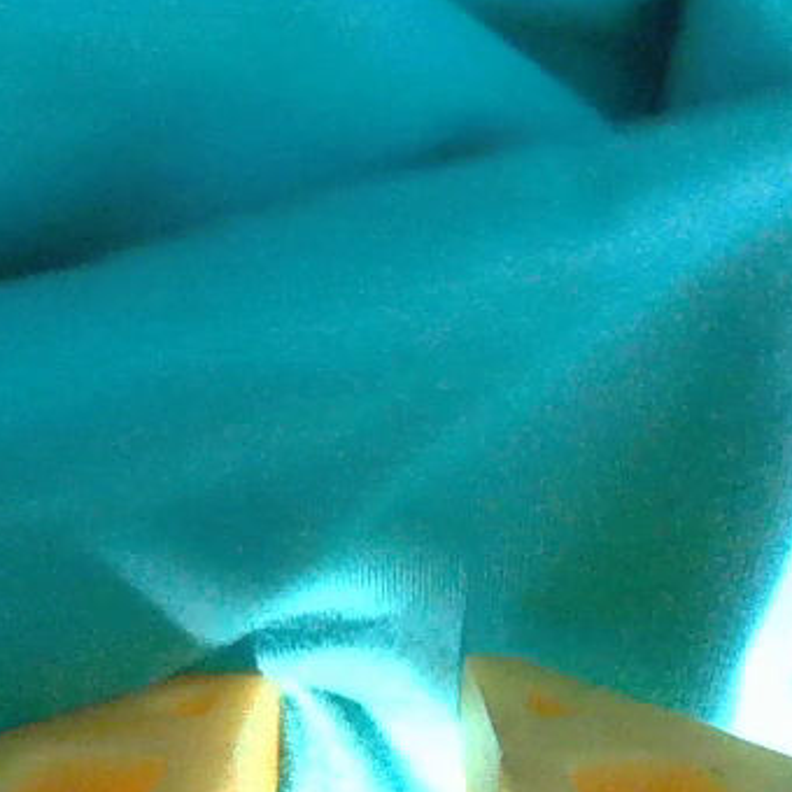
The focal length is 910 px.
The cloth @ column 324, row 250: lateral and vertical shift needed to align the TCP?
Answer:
0.4 centimetres to the left; 4.8 centimetres up.
